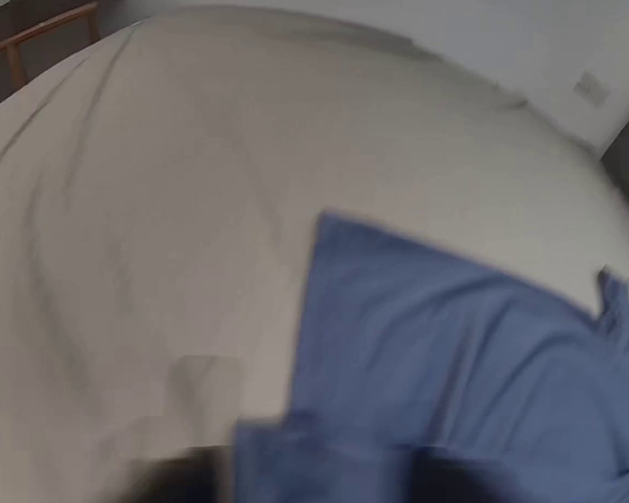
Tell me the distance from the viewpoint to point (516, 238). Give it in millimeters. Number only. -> 479
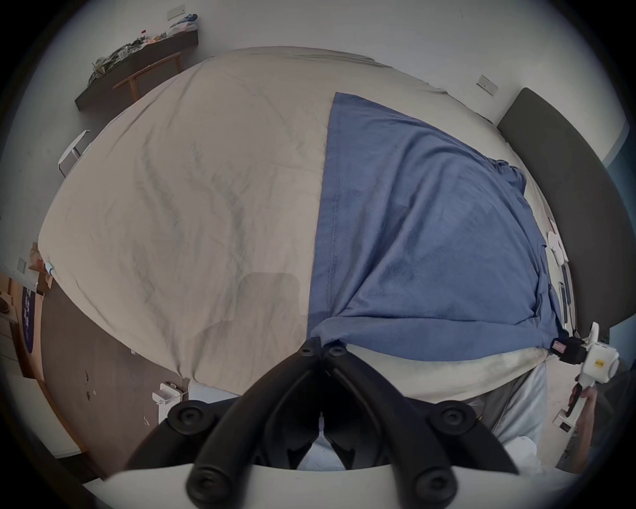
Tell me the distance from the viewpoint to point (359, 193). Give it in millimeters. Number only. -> 204
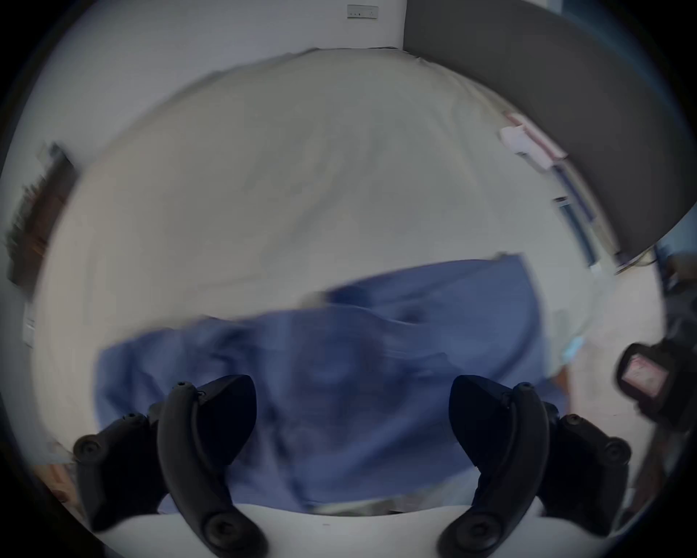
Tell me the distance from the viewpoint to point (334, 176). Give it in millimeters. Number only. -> 186
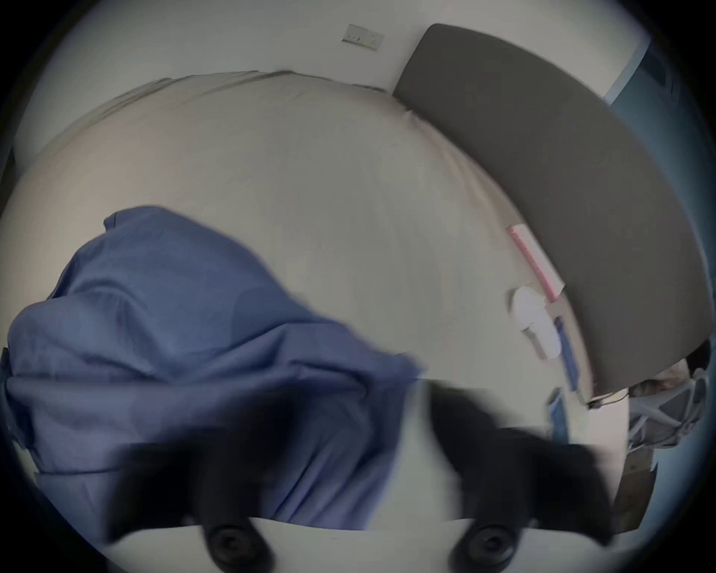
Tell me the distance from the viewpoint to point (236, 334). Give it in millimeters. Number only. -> 105
